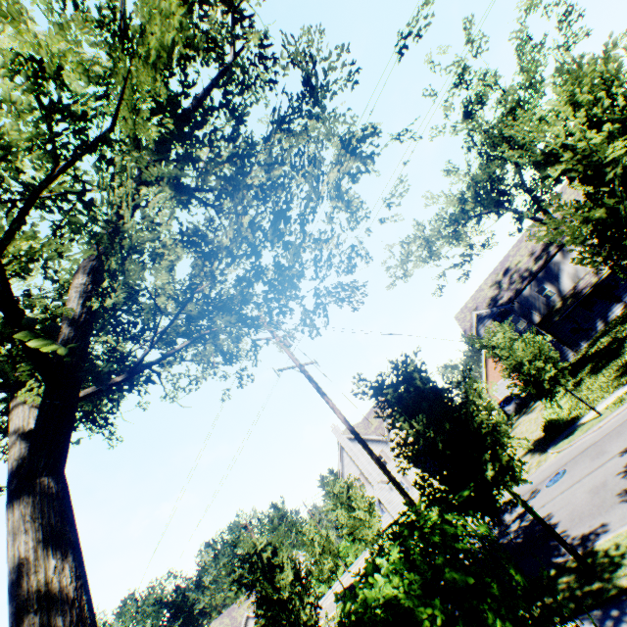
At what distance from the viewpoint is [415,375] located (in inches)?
342

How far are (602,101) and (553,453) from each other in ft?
54.5

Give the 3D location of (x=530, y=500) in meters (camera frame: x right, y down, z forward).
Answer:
(9.16, 7.87, 13.23)

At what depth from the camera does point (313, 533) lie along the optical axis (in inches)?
1056

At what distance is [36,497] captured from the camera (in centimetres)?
268

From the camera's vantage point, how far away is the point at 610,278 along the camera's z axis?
1046 inches

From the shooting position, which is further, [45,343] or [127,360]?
[127,360]

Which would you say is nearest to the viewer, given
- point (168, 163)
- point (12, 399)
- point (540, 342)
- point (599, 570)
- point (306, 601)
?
point (168, 163)

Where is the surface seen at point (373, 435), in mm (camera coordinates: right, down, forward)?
(7279, 14736, 37875)

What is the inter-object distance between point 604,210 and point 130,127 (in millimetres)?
7522

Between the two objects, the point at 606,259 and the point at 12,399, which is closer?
the point at 12,399

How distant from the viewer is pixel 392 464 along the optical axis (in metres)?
36.9

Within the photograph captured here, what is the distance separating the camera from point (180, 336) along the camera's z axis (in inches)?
365

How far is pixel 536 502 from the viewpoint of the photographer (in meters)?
12.6

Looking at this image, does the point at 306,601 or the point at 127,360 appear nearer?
the point at 127,360

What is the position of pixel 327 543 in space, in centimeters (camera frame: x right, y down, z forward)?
(118, 1904, 2598)

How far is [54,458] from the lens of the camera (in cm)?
295

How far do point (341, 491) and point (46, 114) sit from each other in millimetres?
27001

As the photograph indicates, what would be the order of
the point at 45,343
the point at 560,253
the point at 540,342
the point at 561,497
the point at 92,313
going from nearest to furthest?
the point at 45,343 < the point at 92,313 < the point at 561,497 < the point at 540,342 < the point at 560,253

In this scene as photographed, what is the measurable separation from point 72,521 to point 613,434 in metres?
16.8

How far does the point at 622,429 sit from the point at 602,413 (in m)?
3.36

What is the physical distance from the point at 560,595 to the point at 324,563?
77.7 ft

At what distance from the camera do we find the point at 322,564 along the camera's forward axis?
25.2 metres
